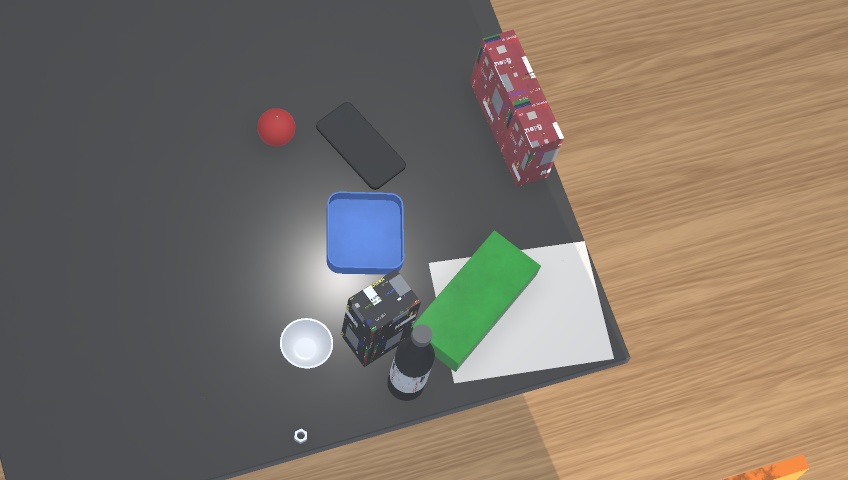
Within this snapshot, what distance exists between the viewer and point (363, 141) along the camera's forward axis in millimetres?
2951

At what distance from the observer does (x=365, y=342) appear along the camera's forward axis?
8.913ft

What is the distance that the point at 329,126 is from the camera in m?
2.954

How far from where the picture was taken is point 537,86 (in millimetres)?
2869

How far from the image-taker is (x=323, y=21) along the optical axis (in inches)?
119.80

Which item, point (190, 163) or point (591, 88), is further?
point (591, 88)

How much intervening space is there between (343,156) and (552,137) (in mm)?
361

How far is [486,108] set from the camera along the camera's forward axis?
9.796ft

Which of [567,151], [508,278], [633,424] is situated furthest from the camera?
[567,151]

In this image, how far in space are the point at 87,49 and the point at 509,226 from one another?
779 mm

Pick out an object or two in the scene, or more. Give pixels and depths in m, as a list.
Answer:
- box (515, 108): 2.847 m
- bowl (306, 343): 2.801 m

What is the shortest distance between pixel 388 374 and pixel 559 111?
1.138m

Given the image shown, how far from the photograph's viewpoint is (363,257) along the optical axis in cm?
287.3

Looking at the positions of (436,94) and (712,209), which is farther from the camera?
(712,209)

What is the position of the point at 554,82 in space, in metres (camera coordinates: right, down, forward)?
(0.284, -0.343, 3.791)

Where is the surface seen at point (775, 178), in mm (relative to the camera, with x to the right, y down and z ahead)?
(759, -133, 3762)

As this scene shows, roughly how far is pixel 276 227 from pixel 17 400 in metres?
0.503

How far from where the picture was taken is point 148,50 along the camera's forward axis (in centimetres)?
298.0
